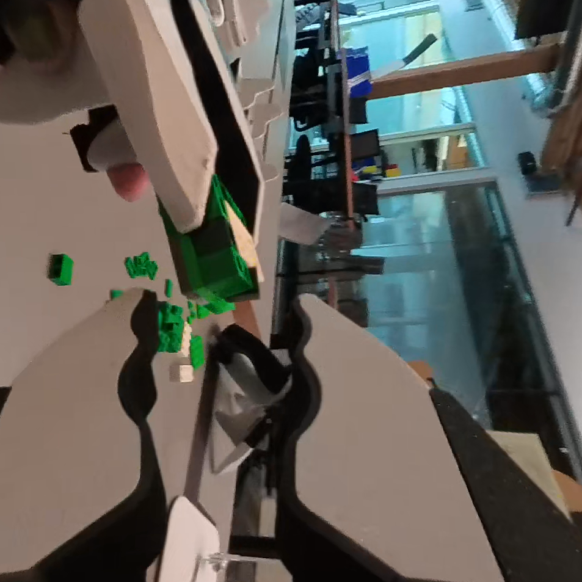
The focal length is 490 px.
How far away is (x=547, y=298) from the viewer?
486.5 centimetres

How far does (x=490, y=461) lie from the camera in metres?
0.081

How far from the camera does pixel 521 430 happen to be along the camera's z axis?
4169 mm

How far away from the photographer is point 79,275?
0.295 metres

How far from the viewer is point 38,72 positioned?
129 millimetres

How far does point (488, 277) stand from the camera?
525.4 centimetres
